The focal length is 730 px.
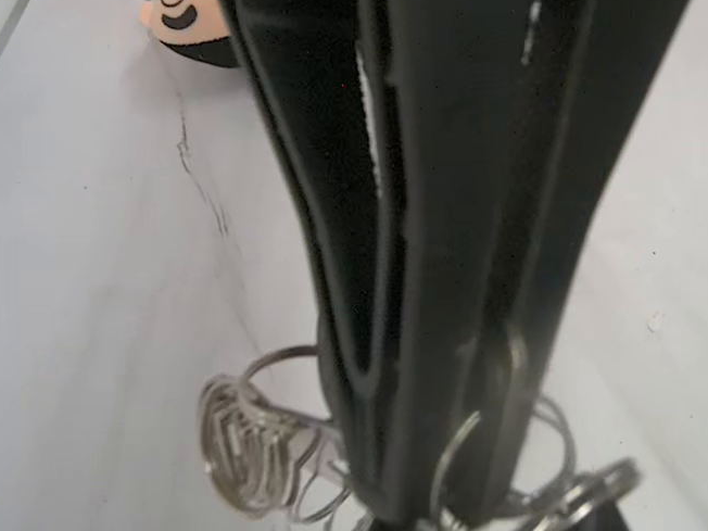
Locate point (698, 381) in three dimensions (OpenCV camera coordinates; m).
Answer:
(0.163, 0.052, 0.339)

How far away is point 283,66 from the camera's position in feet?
0.342

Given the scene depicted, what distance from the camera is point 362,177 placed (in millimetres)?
102

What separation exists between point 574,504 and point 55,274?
0.499m

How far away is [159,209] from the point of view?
0.531 meters

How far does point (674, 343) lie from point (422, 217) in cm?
31.8

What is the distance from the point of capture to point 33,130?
2.049 feet

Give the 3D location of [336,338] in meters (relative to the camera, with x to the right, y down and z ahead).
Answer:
(-0.001, 0.008, 0.099)

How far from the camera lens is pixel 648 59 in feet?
0.250

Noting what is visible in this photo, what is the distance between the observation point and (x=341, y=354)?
99 mm

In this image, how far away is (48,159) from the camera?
0.600 meters

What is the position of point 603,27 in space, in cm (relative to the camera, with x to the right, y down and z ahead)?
(2.7, -2.4, 7.3)

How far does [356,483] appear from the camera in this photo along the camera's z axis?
9.7cm

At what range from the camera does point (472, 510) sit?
0.089 metres
